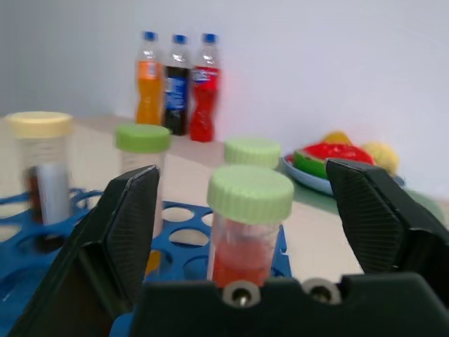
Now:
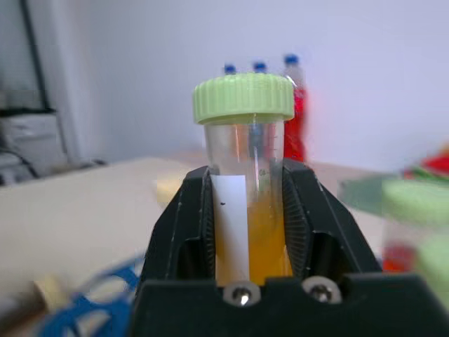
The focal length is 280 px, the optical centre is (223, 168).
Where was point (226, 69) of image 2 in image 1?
[146, 34]
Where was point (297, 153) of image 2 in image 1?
[206, 129]
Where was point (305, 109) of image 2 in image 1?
[217, 88]
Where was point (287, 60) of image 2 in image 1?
[206, 37]
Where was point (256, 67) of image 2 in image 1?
[175, 38]
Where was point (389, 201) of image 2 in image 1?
[234, 148]
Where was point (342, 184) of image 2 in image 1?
hidden
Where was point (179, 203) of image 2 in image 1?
on the gripper
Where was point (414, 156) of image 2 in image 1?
[302, 142]
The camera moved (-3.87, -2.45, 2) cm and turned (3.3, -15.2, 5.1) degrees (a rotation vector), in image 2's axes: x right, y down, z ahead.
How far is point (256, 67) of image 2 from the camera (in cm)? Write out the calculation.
In image 1: (175, 38)
Lens distortion: small
Without the rotation = (175, 38) rotated by (-3.3, 15.2, -5.1) degrees = (240, 60)
Disparity in x = 240 − 256 = -16 px
Pixels from centre = 240 − 223 = 17 px
Depth = (focal length × move right − pixels from centre × move ahead) ÷ disparity = (280 × (-3.87) − 17 × 2) ÷ (-16) = (-1083.6 − 34) ÷ (-16) = -1117.6 ÷ (-16) = 69.8 cm
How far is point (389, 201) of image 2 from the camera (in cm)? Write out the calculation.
In image 1: (234, 148)
Lens distortion: small
Without the rotation = (234, 148) rotated by (-3.3, 15.2, -5.1) degrees = (310, 159)
Disparity in x = 310 − 389 = -79 px
Pixels from centre = 310 − 223 = 87 px
Depth = (focal length × move right − pixels from centre × move ahead) ÷ disparity = (280 × (-3.87) − 87 × 2) ÷ (-79) = (-1083.6 − 174) ÷ (-79) = -1257.6 ÷ (-79) = 15.9 cm
